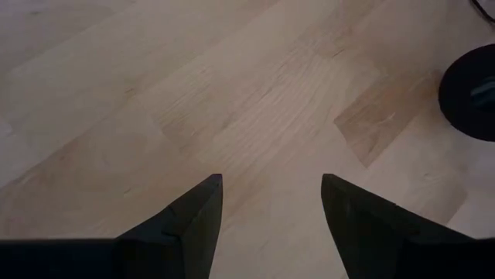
sideways move to the round black spool ... Right 15.1 centimeters
remaining stroke from fingertips to the round black spool ... 8.9 centimeters
Wrist camera up/down from the gripper axis toward the round black spool ... Up
